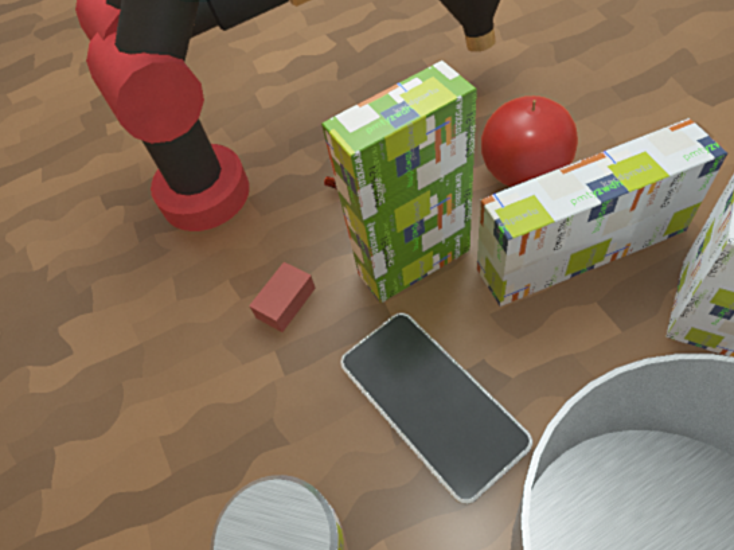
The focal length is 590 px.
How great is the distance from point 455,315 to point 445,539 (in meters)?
0.173

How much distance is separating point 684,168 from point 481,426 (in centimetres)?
23.5

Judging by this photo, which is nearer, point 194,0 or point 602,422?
point 602,422

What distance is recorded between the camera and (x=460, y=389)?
0.447m

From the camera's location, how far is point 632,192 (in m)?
0.425

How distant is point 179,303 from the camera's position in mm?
531

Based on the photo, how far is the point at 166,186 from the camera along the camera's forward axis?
1.859 feet

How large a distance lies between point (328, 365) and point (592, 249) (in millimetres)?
230

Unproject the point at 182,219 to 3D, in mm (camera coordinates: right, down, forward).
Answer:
(-178, -53, 558)

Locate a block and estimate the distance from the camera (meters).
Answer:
(282,296), 0.496 meters

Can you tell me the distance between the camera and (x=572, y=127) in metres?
0.505

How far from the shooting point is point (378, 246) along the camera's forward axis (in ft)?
1.450

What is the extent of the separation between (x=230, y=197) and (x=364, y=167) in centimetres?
22.8

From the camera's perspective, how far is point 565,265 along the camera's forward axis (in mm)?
475

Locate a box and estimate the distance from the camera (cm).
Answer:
[731, 270], 37.4 cm

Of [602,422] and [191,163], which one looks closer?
[602,422]

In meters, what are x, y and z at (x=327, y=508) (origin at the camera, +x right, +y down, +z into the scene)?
(-0.026, 0.154, 0.387)

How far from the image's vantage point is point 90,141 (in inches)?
26.44

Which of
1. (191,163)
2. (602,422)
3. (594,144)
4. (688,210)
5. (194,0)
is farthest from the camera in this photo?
(594,144)
